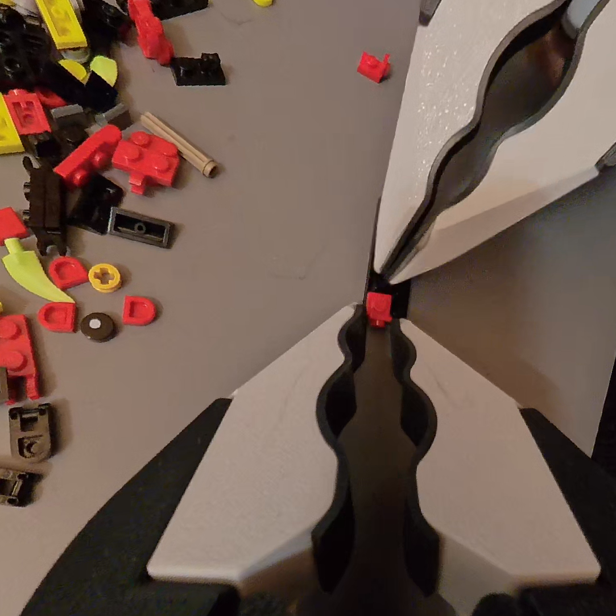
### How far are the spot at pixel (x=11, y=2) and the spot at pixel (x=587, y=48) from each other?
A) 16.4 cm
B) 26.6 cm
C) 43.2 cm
A)

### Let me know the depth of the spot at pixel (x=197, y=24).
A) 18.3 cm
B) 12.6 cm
A)

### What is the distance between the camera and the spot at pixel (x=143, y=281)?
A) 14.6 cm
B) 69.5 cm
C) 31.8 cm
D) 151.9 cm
A)

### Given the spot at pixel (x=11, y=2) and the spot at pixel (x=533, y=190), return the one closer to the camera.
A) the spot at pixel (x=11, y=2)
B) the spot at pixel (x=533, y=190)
B)

